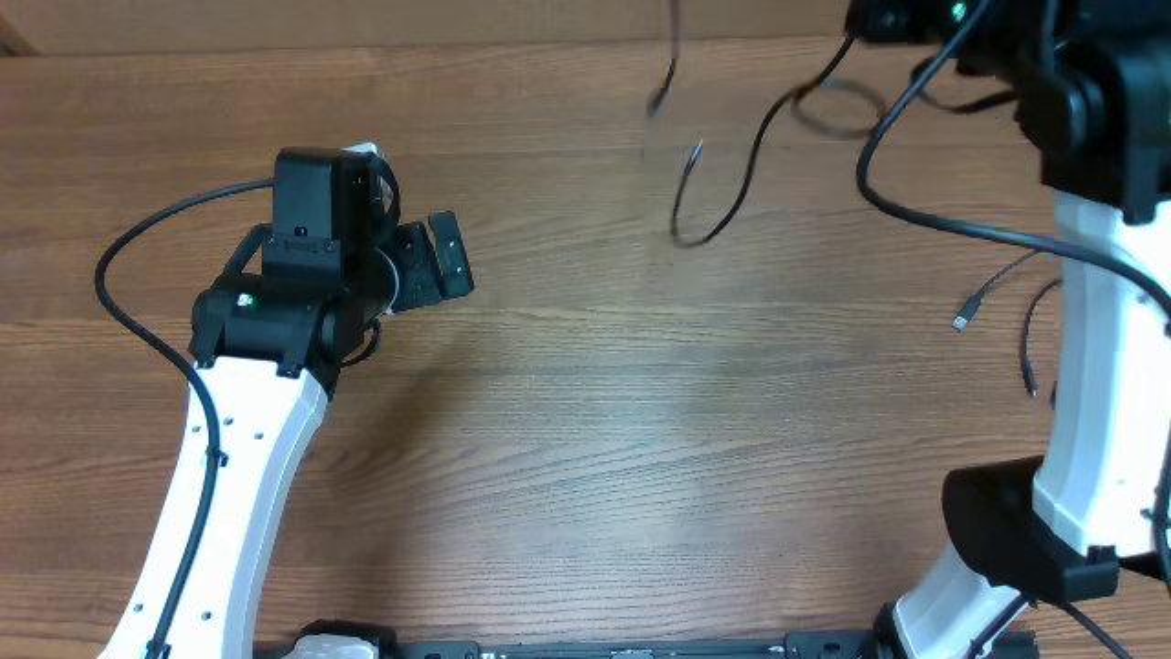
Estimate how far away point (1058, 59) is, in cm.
36.3
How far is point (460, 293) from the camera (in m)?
0.666
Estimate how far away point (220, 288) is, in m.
0.478
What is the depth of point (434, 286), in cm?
64.6
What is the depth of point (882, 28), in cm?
47.4
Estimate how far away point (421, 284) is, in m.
0.647
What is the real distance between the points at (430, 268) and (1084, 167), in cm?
43.8
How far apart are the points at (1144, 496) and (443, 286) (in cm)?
47.2
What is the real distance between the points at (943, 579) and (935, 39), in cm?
36.9
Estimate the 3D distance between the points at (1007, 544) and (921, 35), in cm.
29.2
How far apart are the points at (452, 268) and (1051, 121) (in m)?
0.432
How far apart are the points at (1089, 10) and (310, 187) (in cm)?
41.8
